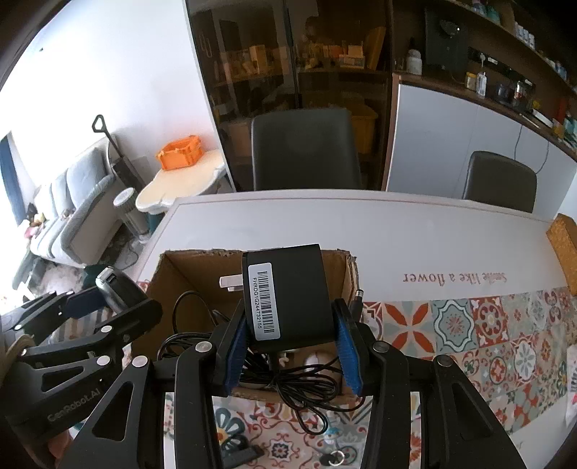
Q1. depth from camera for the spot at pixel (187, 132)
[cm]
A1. The camera is 130.0 centimetres from the spot at pixel (187, 132).

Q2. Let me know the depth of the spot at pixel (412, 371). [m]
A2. Maybe 0.064 metres.

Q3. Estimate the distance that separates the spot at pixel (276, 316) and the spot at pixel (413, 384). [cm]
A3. Close to 6.8 centimetres.

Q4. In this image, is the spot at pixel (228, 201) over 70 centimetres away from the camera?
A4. no

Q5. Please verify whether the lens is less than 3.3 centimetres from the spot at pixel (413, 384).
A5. no

